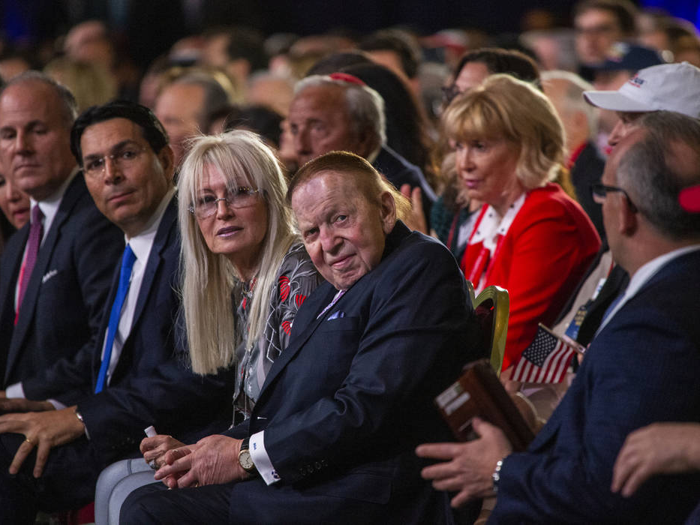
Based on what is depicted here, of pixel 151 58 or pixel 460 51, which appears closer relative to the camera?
pixel 460 51

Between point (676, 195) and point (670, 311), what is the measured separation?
0.90ft

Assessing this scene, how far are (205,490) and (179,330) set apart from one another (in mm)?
1333

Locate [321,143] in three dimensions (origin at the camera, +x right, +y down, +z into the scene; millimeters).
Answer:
(-124, -517, 8250)

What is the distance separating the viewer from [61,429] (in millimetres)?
6465

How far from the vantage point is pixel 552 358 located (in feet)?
18.1

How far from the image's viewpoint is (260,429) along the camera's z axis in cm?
522

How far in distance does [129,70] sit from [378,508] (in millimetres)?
16204

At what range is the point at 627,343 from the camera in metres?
3.64

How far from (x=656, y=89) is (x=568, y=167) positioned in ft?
5.99

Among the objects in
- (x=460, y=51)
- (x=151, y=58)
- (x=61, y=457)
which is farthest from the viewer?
(x=151, y=58)

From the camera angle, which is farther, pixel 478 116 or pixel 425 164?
pixel 425 164

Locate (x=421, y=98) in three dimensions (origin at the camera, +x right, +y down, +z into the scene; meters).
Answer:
(0.50, -1.14, 13.18)

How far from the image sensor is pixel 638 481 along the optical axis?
11.2 feet

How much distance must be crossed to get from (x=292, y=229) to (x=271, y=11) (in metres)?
19.6

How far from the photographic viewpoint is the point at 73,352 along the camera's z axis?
7289mm

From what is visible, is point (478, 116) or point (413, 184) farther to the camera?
point (413, 184)

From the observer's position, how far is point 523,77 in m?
8.86

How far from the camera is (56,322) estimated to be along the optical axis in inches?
284

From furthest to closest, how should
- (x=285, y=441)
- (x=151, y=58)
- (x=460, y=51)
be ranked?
(x=151, y=58), (x=460, y=51), (x=285, y=441)

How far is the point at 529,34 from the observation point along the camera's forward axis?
1888cm

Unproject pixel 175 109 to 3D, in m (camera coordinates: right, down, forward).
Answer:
(-1.05, -0.92, 11.40)

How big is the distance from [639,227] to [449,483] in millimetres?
700
